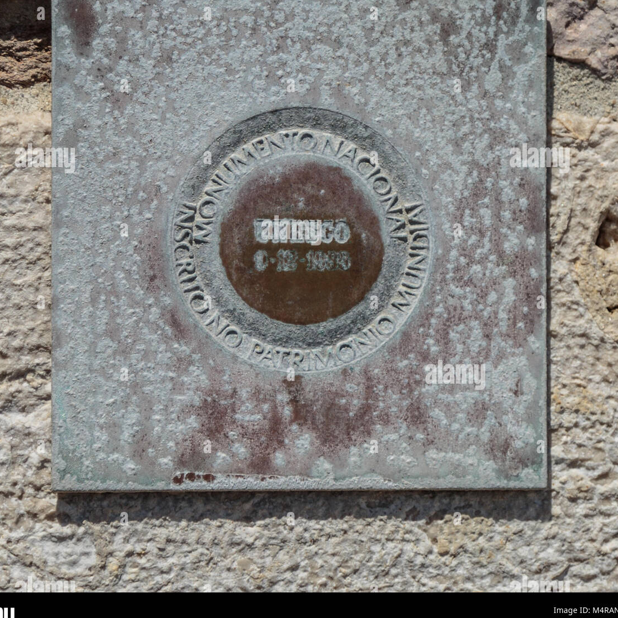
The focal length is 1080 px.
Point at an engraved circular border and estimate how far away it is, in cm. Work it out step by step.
Location: (217, 199)
Edge pixels: (282, 109), (317, 371)
Size in pixels = sqrt((317 - 282)^2 + (371 - 109)^2) = 264 px
Real size ≈ 26.6 cm
Depth = focal length * real size / size in pixels = 1080 * 26.6 / 264 = 108.8 cm
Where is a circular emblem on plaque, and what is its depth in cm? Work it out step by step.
Location: (300, 240)
Edge pixels: (277, 110), (323, 369)
Size in pixels = sqrt((323 - 277)^2 + (369 - 110)^2) = 263 px
Real size ≈ 26.6 cm
Depth = focal length * real size / size in pixels = 1080 * 26.6 / 263 = 109.2 cm
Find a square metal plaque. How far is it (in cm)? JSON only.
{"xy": [300, 237], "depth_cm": 108.3}
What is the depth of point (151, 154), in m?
1.073
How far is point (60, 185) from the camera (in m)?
1.072
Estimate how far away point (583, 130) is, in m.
1.118
